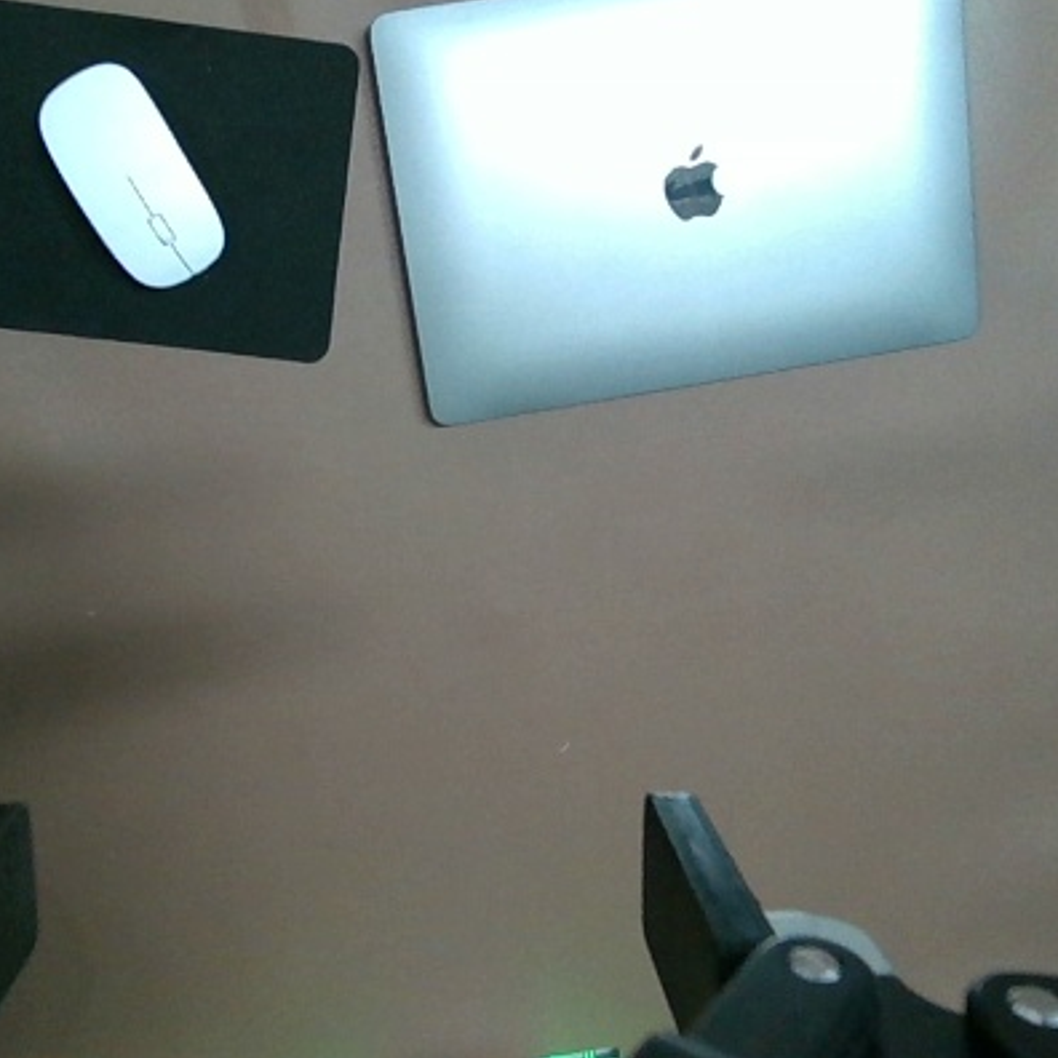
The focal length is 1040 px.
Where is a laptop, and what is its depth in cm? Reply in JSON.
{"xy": [682, 177], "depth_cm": 53.4}
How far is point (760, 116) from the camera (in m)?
0.531
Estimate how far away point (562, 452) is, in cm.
56.3
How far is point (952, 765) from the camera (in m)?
0.611
